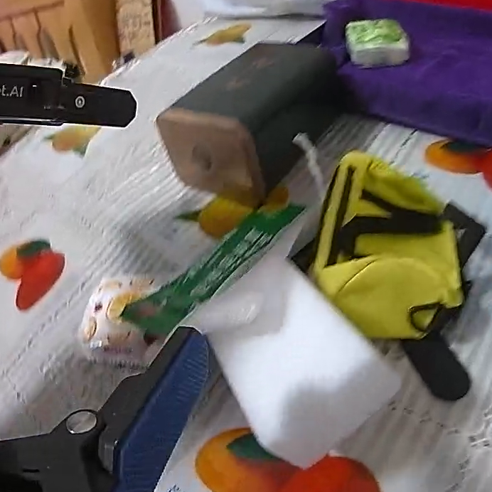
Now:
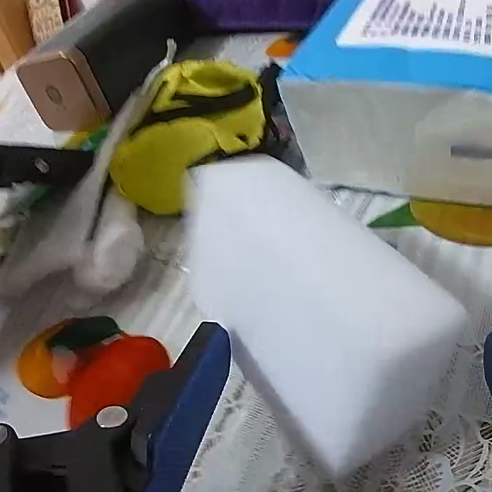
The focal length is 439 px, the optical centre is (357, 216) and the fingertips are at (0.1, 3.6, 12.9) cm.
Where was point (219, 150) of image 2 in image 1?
[441, 301]
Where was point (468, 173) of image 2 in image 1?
out of view
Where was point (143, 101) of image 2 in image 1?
[333, 200]
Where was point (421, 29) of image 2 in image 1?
out of view
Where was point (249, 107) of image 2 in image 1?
[442, 242]
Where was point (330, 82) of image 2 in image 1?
out of view
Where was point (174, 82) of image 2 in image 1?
[353, 183]
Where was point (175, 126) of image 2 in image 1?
[403, 267]
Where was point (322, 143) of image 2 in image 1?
out of view
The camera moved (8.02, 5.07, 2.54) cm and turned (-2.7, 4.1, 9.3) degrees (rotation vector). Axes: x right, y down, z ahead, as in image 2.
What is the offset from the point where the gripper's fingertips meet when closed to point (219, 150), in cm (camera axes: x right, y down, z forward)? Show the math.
Same point in image 1: (441, 301)
Lens distortion: small
Without the rotation = (441, 301) rotated by (2.7, -4.1, -9.3) degrees = (419, 267)
Disparity in x = 419 - 219 = 200 px
Pixels from centre = 419 - 357 = 62 px
Depth = (focal length * move right - pixels from centre * move ahead) / disparity = (439 * 8.02 - 62 * 2.54) / 200 = (3520.78 - 157.48) / 200 = 3363.3 / 200 = 16.8 cm
Right of the camera ≈ -5.5 cm
Down from the camera ≈ -2.6 cm
From the fingertips = (right, down, depth) - fingertips = (-5.5, -2.6, 16.8) - (0.1, 3.6, 12.9) = (-5.6, -6.2, 3.9) cm
Between the fingers? no
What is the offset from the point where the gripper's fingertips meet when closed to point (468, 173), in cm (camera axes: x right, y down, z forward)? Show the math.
Same point in image 1: out of view, so can't triangulate
Depth ≈ 15.9 cm
Right of the camera = (x - centre x) * depth / focal length = (468 - 357) * 15.9 / 439 = 4.0 cm
Down from the camera = (y - centre y) * depth / focal length = (173 - 216) * 15.9 / 439 = -1.6 cm
From the fingertips = (right, down, depth) - fingertips = (4.0, -1.6, 15.9) - (0.1, 3.6, 12.9) = (3.9, -5.2, 3.0) cm
Between the fingers? no
